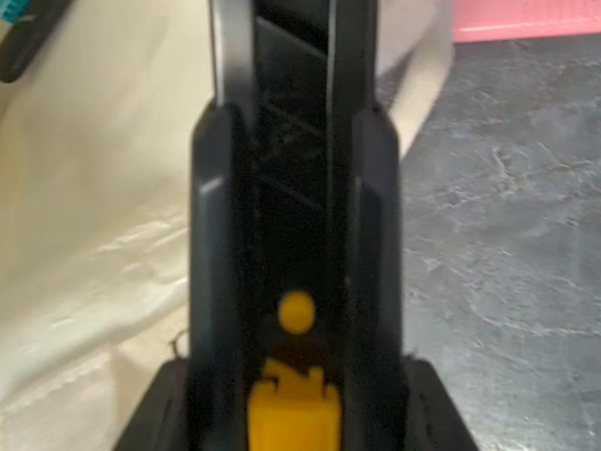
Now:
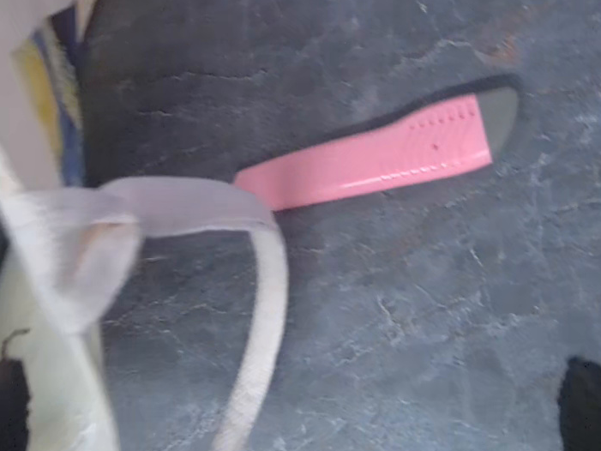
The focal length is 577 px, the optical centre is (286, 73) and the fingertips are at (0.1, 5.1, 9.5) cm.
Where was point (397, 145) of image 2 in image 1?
out of view
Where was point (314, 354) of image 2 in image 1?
[416, 195]
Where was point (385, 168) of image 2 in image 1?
[528, 15]
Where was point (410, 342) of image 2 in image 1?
[522, 196]
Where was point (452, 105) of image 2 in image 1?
out of view
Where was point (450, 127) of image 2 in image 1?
out of view
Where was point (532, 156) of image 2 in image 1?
out of view
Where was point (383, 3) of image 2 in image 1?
out of view
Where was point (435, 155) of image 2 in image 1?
[590, 6]
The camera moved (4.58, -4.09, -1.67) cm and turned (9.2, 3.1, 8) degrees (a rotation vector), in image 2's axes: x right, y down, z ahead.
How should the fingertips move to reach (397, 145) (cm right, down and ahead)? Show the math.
Same point in image 1: out of view, so can't triangulate
Depth by eye ≈ 29.4 cm
Right of the camera ≈ 5.6 cm
Down from the camera ≈ 3.4 cm
From the fingertips = (right, down, depth) − fingertips = (5.6, 3.4, 29.4) − (0.1, 5.1, 9.5) = (5.5, -1.7, 19.9) cm
Would the fingertips close on that exact spot? no
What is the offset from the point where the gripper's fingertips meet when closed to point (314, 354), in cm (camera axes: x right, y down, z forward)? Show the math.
Same point in image 1: (416, 195)
Lens distortion: small
Corrected for the turn = (416, 195) rotated by (-9.2, -3.1, -8) degrees = (412, 275)
Shift in x = 412 − 314 = 98 px
Pixels from centre = 412 − 286 = 126 px
Depth = (focal length × move right − pixels from centre × move ahead) / shift = (577 × 4.58 − 126 × (-1.67)) / 98 = (2642.66 − (-210.42)) / 98 = 2853.08 / 98 = 29.1 cm
Right of the camera ≈ 1.4 cm
Down from the camera ≈ 13.2 cm
From the fingertips = (right, down, depth) − fingertips = (1.4, 13.2, 29.1) − (0.1, 5.1, 9.5) = (1.3, 8.1, 19.6) cm
Would the fingertips close on that exact spot? no
